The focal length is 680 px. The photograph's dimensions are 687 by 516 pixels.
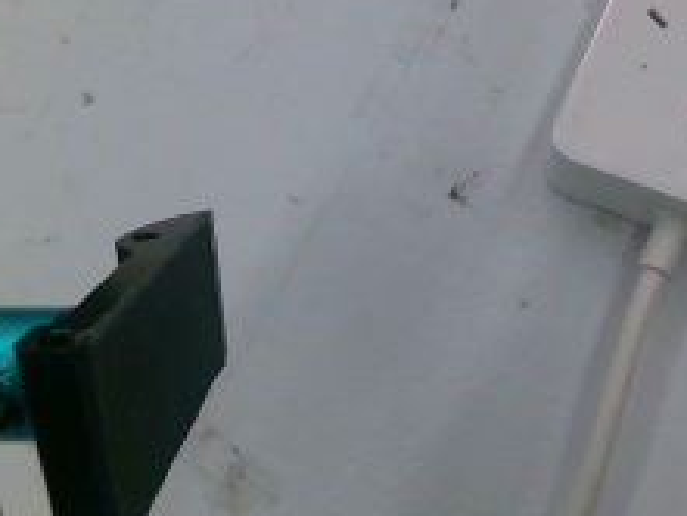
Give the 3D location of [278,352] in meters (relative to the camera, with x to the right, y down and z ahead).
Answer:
(-0.021, 0.031, 0.225)

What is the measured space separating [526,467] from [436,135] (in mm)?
114

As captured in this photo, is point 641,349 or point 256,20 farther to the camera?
point 256,20

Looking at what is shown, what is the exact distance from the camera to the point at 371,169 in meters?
0.24

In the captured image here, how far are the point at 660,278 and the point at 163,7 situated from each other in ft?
0.71

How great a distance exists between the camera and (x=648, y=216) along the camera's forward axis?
196 mm

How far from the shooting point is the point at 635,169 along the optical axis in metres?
0.18

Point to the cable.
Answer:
[613, 414]

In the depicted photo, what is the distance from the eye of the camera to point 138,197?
0.841 ft

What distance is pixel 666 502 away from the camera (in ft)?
0.60

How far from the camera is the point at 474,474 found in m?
0.20

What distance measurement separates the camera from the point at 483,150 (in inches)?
8.96

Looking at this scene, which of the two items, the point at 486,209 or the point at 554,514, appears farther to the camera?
the point at 486,209

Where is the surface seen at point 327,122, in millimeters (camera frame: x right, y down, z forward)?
(-5, -49, 245)

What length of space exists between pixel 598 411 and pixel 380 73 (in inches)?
5.50

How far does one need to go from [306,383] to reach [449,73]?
120 millimetres

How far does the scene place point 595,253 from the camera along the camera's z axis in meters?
0.21

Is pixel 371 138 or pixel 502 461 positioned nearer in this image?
pixel 502 461
